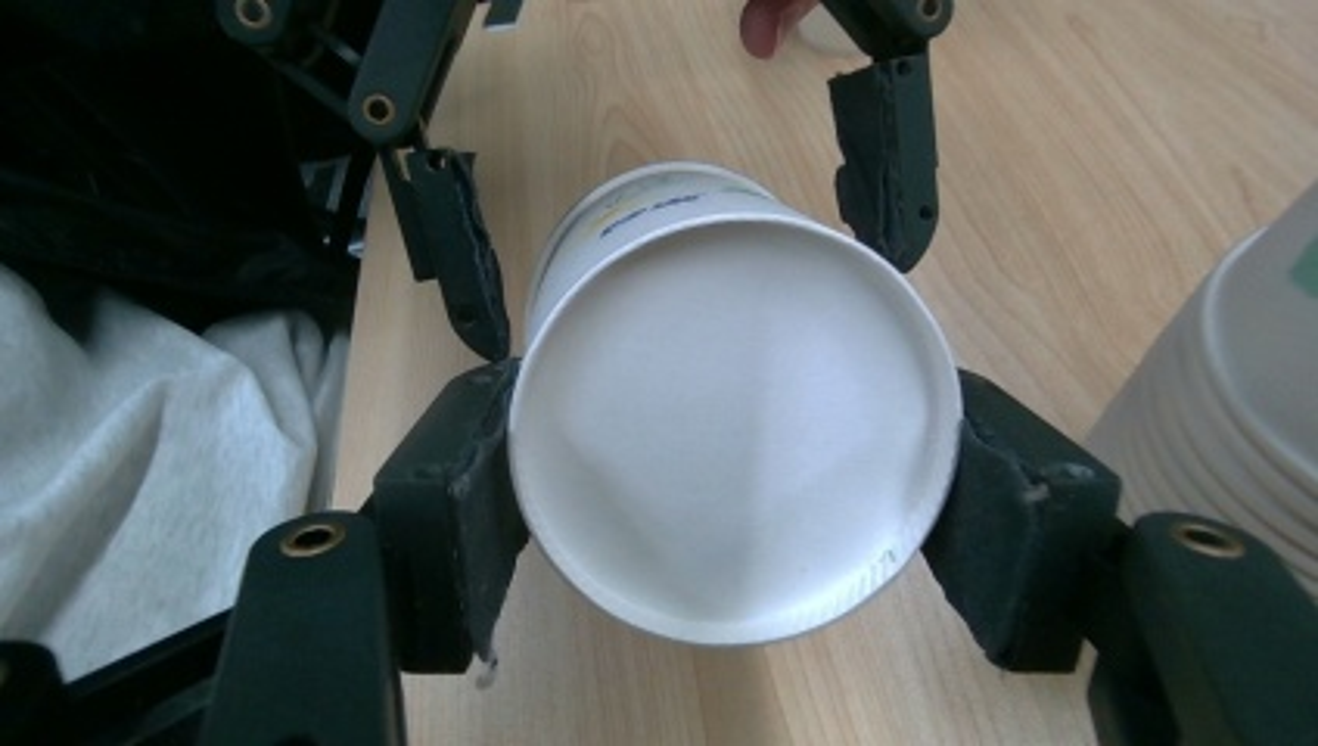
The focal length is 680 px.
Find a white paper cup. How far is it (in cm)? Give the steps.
Pixel: (735, 427)
Opposite edges: (610, 609), (829, 230)
Apparent size = sqrt((829 - 610)^2 + (609 - 230)^2) = 438 px
Physical size: about 5.2 cm
Depth = focal length * physical size / apparent size = 680 * 5.2 / 438 = 8.1 cm
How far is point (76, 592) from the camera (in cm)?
18.9
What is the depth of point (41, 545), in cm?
18.1
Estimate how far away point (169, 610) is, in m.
0.20
